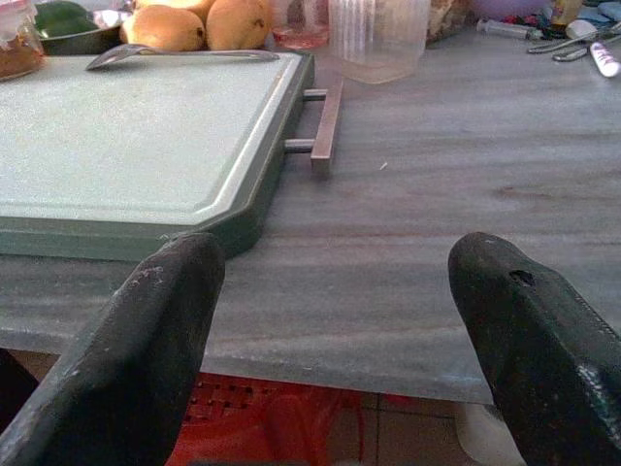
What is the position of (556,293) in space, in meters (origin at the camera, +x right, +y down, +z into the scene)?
(0.042, 0.011, 0.069)

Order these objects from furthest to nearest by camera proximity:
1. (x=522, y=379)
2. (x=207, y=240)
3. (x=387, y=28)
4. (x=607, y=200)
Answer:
1. (x=387, y=28)
2. (x=607, y=200)
3. (x=207, y=240)
4. (x=522, y=379)

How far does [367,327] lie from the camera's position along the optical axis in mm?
143

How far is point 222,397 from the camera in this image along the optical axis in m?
0.382

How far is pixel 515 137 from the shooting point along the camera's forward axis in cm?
24.5

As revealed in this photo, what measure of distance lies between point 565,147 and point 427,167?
8.7cm

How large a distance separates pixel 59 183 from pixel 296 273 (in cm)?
12.8

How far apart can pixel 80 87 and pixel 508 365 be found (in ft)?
1.137

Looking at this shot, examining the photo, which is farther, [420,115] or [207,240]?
[420,115]

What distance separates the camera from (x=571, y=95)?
29.4cm

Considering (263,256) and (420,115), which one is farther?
(420,115)

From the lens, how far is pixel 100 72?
1.086 ft

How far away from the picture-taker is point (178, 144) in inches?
8.55

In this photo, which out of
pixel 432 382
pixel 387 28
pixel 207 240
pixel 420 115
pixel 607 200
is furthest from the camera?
pixel 387 28

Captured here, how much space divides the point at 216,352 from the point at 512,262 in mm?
104

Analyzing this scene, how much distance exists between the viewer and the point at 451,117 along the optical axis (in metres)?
0.271

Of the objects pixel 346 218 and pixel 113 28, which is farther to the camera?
pixel 113 28

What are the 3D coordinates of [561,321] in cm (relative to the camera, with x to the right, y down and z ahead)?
(3.9, 1.4, 6.3)

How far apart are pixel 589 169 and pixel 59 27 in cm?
50.9

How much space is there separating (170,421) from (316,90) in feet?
0.894

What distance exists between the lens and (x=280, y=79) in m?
0.294

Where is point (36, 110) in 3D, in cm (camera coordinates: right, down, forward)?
(-19.5, -8.5, 27.4)

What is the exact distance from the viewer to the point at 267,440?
371 millimetres
